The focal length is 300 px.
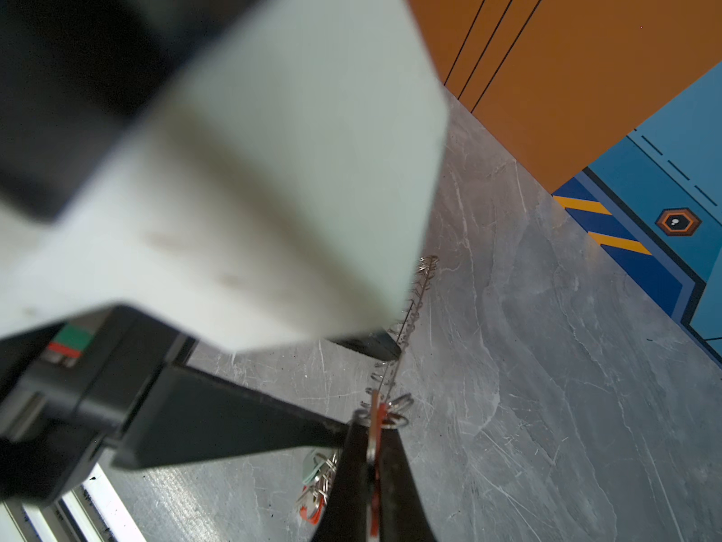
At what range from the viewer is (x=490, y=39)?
1.524 ft

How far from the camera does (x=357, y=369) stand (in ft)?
1.278

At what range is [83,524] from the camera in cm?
31.5

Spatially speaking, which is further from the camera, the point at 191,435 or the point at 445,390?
the point at 445,390

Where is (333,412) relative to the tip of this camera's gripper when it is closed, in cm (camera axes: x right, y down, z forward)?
(-3.5, 11.0, 27.5)

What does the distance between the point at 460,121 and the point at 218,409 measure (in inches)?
23.31

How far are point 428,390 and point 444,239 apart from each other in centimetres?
20.8

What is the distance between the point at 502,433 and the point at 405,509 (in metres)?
0.405

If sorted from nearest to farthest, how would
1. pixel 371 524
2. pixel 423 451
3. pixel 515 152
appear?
1. pixel 371 524
2. pixel 423 451
3. pixel 515 152

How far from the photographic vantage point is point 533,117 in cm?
48.1

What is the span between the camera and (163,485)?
12.86 inches

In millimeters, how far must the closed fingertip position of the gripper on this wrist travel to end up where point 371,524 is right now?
27

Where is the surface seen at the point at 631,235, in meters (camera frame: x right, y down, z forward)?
(0.434, -0.053, 0.470)

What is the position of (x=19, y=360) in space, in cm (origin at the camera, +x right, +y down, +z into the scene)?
(-7.4, 1.8, 7.0)

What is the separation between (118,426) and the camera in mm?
76

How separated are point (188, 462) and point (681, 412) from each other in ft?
2.165

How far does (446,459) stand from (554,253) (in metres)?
0.347

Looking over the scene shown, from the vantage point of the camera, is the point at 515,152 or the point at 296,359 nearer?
the point at 296,359

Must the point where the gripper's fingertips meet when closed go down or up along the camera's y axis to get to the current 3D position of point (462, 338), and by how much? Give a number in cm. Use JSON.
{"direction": "down", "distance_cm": 4.1}

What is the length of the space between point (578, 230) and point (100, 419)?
2.087 ft

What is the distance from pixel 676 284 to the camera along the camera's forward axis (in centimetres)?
46.1

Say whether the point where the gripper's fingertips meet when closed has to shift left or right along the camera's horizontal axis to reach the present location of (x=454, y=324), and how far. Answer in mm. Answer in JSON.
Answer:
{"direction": "right", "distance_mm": 130}

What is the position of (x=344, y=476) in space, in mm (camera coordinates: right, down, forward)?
(-4, 45, 73)

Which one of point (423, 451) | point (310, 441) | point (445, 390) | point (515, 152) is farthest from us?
point (515, 152)

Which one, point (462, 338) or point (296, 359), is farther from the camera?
point (462, 338)

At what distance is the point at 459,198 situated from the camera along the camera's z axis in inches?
19.55

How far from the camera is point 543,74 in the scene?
435 millimetres
